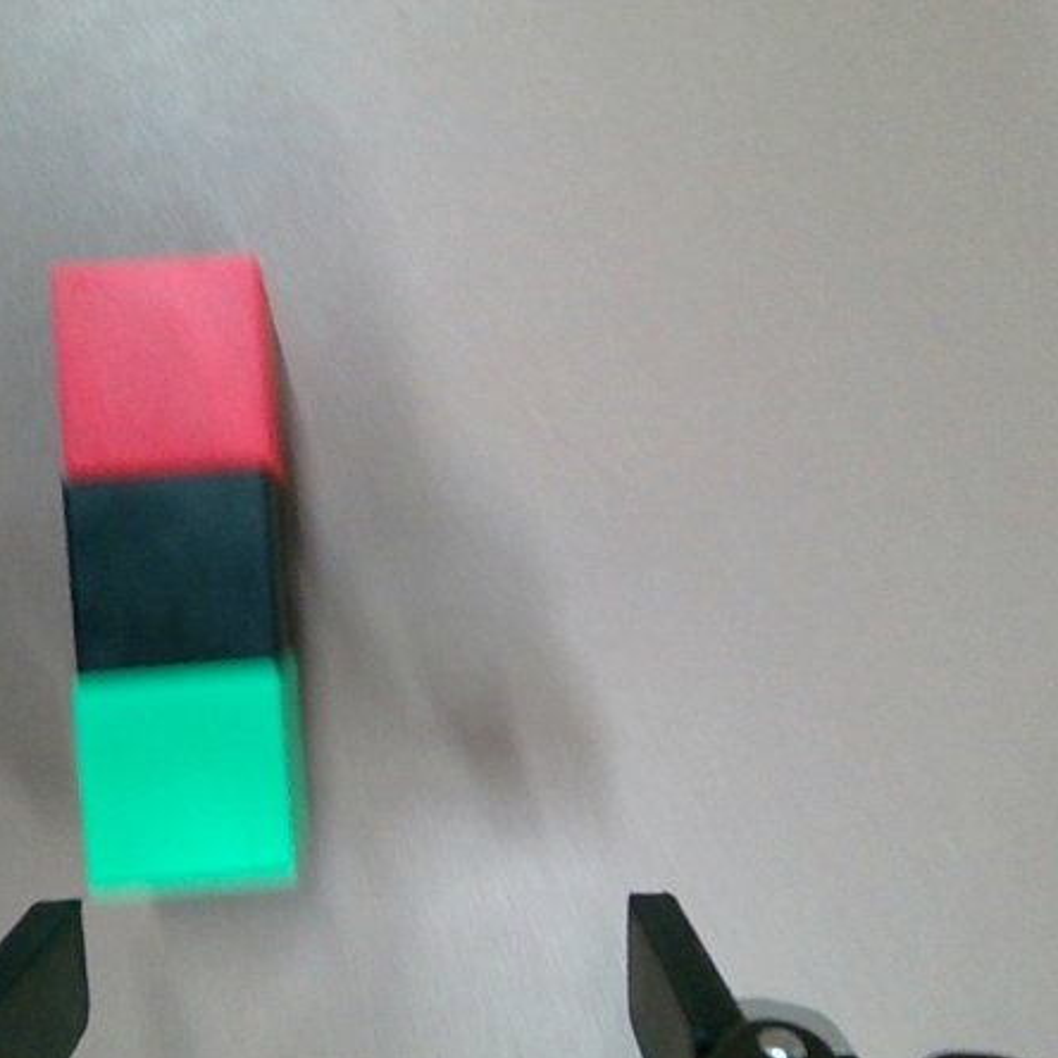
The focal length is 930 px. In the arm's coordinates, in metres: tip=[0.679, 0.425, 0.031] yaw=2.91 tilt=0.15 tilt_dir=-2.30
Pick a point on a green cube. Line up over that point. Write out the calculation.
Green cube: pixel (191, 780)
Going straight down, the gripper lands at: (355, 860)
Error right in the image ≈ -0.027 m
Error up in the image ≈ 0.027 m
Image right, in the arm's axes = (cos(yaw), sin(yaw)) = (cos(2.91), sin(2.91)) = (-0.973, 0.230)
Image up, in the arm's axes = (-sin(yaw), cos(yaw)) = (-0.230, -0.973)
Move = error right × image right + error up × image up = -0.027 × (-0.973, 0.230) + 0.027 × (-0.230, -0.973) = (0.020, -0.032) m
New position = tip + move = (0.679, 0.425) + (0.020, -0.032) = (0.699, 0.393) m
Length of the move = √(0.020² + (-0.032)²) = 0.038 m
Lined up to begin with (within 0.02 m)? 0.038 ≥ 0.02, so no
